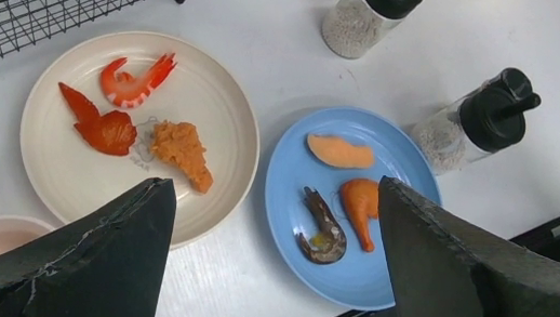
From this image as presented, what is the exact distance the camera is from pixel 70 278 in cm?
7.8

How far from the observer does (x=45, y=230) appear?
297 millimetres

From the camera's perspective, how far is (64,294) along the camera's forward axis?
0.248ft

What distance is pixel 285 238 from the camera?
0.441 metres

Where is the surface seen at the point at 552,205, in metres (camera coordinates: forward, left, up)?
(0.598, -0.348, -0.059)

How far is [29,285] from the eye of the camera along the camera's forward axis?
67 millimetres

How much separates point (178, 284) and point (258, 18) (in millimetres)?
289

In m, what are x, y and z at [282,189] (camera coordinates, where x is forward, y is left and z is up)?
(0.455, -0.003, -0.030)

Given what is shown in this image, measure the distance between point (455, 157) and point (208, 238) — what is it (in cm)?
26.8

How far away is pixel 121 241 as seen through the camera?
10.1cm

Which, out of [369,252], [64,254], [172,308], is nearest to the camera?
[64,254]

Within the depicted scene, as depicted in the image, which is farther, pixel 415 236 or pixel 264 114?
pixel 264 114

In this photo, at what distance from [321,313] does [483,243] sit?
0.373m

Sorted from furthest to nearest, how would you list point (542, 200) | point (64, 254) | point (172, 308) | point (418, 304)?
1. point (542, 200)
2. point (172, 308)
3. point (418, 304)
4. point (64, 254)

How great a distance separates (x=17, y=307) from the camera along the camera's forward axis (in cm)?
6.3

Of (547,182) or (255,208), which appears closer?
(255,208)

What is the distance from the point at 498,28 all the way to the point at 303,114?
1.197 ft

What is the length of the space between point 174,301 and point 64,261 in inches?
13.17

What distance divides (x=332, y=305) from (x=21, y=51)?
1.192ft

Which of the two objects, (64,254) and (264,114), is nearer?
(64,254)

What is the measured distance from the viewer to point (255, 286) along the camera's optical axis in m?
0.425

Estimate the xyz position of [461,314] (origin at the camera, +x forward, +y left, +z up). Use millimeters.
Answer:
(83, -32, -27)

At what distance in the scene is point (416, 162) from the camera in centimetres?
50.8
